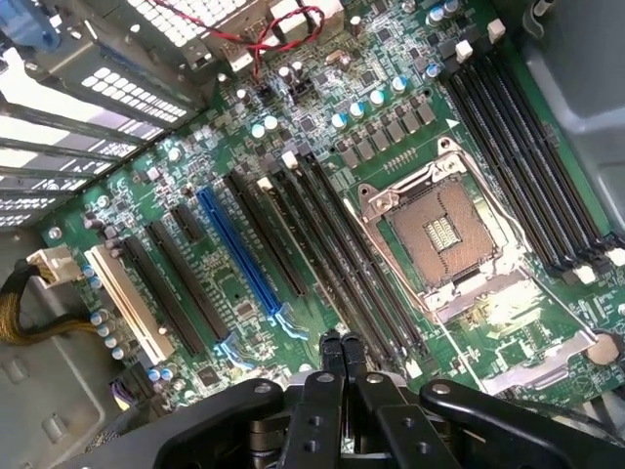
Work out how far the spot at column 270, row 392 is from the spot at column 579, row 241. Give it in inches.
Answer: Looks like 8.6 inches.
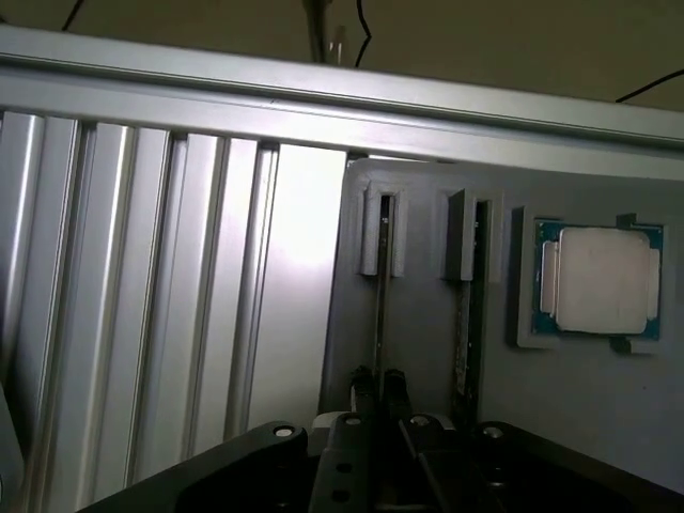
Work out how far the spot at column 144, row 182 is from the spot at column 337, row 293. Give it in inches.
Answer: Looks like 3.8 inches.
